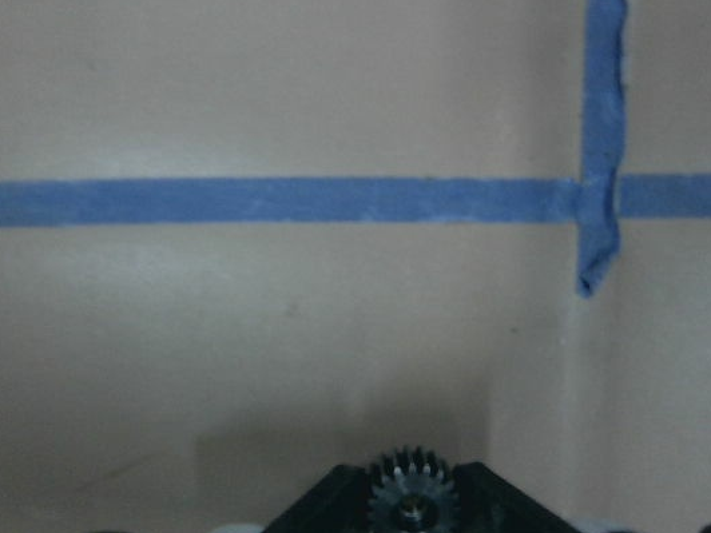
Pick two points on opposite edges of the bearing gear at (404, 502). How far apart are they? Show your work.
Actual span: about 1.9 cm
Opposite edges: (369, 502), (457, 502)
Apparent span = 457 - 369 = 88 px
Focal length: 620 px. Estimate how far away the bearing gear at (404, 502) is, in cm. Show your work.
Distance = focal length * actual span / apparent span = 620 * 1.9 / 88 = 13.4 cm
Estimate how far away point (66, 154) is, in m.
0.14
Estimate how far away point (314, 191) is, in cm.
13.9
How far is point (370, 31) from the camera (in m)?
0.14
